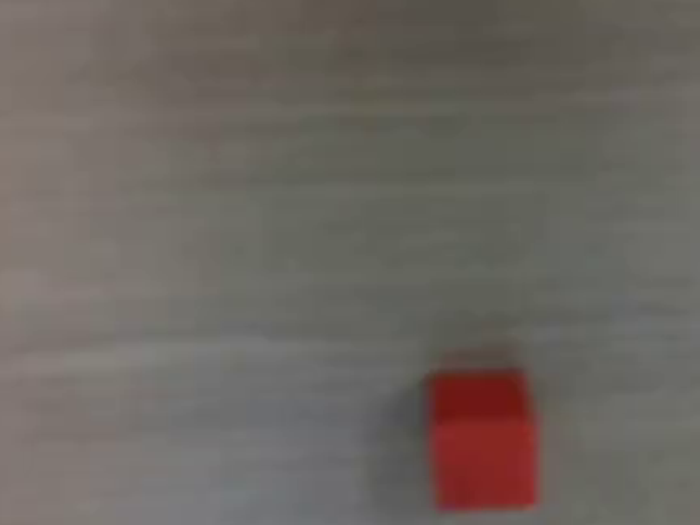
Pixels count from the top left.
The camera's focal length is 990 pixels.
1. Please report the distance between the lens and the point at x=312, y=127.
23.5 cm.
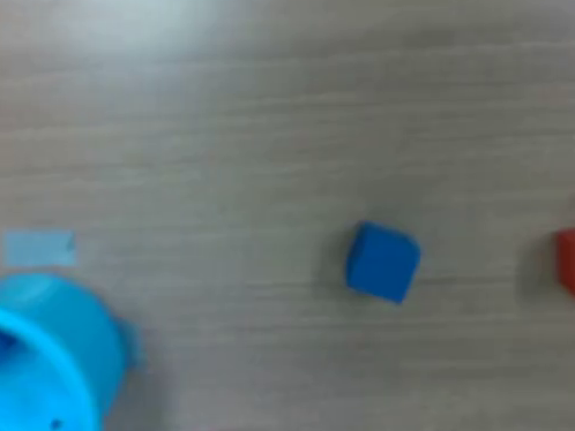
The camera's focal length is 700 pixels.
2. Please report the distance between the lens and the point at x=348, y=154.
32.2 cm.
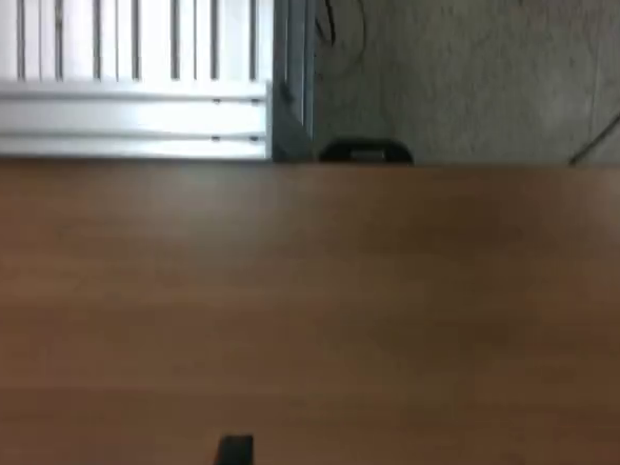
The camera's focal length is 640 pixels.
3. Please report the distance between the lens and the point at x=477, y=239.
55.3 cm.
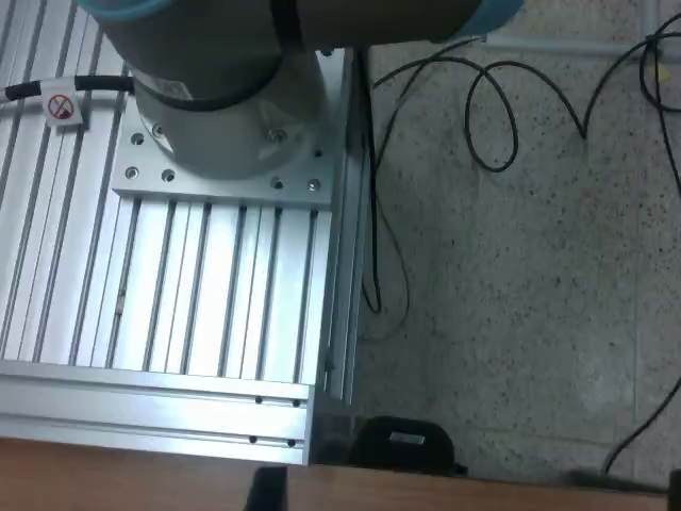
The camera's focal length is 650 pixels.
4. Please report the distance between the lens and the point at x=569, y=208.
130.4 cm.
